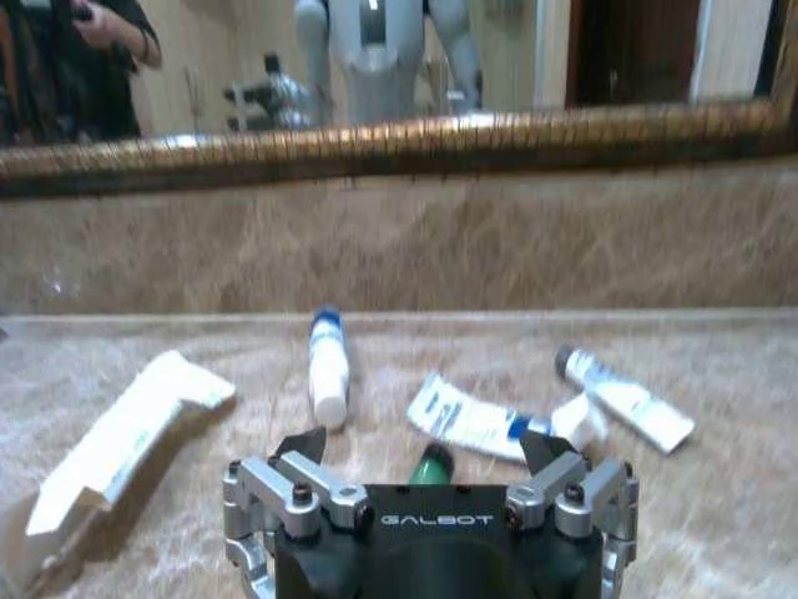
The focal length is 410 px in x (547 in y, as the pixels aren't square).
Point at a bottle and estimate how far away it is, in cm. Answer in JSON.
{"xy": [328, 370], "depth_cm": 35.9}
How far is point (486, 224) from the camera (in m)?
0.476
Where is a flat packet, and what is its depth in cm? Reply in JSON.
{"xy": [119, 437], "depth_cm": 27.8}
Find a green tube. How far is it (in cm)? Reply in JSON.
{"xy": [432, 466], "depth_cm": 27.2}
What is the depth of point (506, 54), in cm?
255.0
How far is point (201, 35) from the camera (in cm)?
232.6
